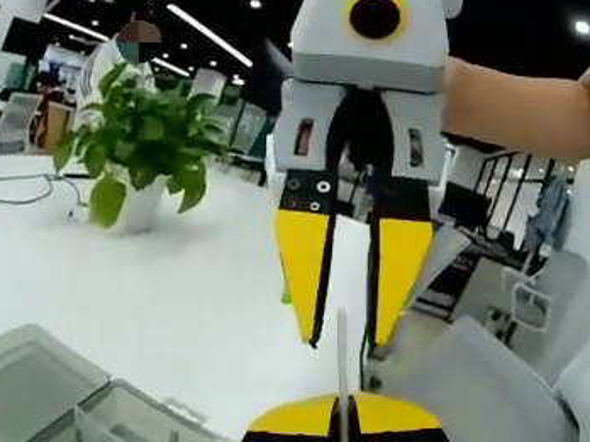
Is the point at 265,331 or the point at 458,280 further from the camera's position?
the point at 458,280

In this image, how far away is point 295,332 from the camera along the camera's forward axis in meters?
0.496

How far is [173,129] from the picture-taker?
23.89 inches

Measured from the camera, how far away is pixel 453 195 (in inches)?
130.42

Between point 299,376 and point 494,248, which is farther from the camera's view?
point 494,248

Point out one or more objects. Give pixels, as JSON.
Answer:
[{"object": "thin clear divider", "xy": [343, 371]}]

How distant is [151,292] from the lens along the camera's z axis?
47.4cm

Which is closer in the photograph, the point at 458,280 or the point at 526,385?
the point at 526,385

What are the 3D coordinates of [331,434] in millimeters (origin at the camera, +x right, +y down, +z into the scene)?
(8, 56, 82)

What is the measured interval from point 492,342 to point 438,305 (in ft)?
9.331

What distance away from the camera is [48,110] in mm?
3395

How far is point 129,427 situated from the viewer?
0.226m

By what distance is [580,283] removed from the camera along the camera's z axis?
1.715 m

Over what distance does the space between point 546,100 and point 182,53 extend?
591.1cm

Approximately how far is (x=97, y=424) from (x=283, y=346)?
279 mm

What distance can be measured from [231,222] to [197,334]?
0.602 m

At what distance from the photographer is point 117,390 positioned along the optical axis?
8.85 inches

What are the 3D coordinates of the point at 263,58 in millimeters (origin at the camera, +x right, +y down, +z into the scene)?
(-193, -898, 1832)
